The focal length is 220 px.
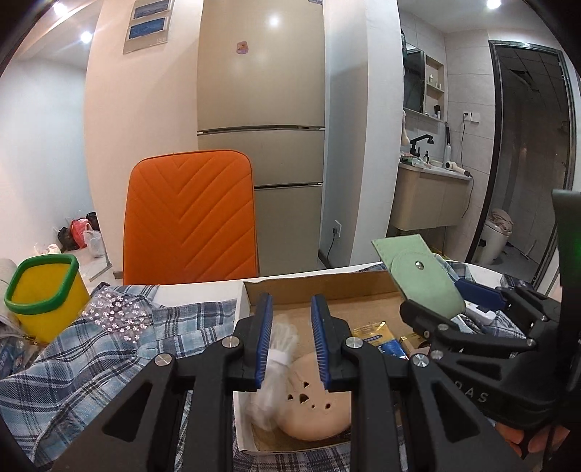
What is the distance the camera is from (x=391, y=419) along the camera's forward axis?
0.128 ft

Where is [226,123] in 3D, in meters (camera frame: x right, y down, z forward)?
(-0.239, -0.453, 0.739)

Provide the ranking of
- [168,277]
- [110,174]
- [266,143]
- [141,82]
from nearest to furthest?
1. [168,277]
2. [266,143]
3. [141,82]
4. [110,174]

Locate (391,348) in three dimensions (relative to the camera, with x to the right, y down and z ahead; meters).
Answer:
(0.100, 0.104, 0.185)

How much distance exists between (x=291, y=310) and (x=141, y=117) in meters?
1.441

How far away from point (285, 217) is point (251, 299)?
29.33 inches

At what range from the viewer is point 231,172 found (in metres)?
0.430

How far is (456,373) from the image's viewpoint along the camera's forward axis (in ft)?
0.233

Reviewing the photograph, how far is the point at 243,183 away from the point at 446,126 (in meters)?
2.073

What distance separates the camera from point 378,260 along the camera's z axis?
4.492 ft

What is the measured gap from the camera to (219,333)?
23.2cm

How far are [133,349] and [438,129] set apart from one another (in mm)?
2281

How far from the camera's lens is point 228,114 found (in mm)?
724

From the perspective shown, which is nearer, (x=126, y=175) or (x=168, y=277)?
(x=168, y=277)

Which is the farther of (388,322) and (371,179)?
(371,179)

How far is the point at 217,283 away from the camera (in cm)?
32.4

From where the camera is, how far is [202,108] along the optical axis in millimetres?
686

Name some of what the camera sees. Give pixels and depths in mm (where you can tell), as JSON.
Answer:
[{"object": "beige round sponge", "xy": [315, 403], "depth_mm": 137}, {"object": "plaid shirt", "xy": [91, 349]}, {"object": "orange chair", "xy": [189, 218], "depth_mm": 460}]
